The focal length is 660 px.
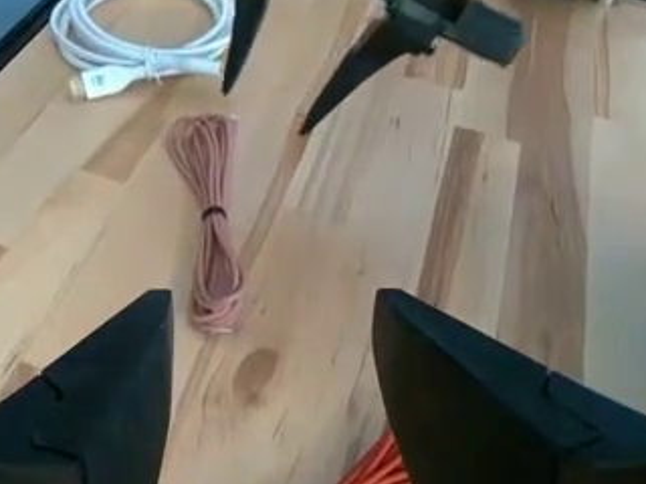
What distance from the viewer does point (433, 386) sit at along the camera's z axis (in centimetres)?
8.6

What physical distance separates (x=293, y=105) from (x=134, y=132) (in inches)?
4.43

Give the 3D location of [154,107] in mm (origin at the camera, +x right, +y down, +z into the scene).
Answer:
(-117, -93, 436)

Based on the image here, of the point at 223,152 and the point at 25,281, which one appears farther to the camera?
the point at 223,152

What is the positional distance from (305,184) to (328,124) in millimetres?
60

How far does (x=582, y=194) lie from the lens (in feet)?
1.435

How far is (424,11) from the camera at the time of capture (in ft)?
1.026

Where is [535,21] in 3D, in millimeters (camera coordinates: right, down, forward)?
(171, -182, 556)

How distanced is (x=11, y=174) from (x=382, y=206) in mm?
231

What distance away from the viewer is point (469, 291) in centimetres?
37.9

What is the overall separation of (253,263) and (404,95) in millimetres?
186

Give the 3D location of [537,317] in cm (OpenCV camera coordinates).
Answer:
(11.3, 4.0, 37.5)

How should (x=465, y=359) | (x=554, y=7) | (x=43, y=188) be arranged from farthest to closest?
(x=554, y=7) → (x=43, y=188) → (x=465, y=359)

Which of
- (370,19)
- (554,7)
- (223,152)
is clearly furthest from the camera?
(554,7)

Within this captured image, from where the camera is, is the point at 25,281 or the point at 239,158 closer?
the point at 25,281

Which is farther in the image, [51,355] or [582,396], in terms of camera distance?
[51,355]

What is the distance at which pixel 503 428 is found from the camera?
7.1 centimetres

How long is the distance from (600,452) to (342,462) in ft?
0.853

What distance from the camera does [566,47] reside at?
538mm

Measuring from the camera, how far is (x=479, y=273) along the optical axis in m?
0.387

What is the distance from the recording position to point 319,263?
0.376 metres

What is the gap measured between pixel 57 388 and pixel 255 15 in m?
0.286

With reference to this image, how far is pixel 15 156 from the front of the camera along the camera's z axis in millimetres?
391
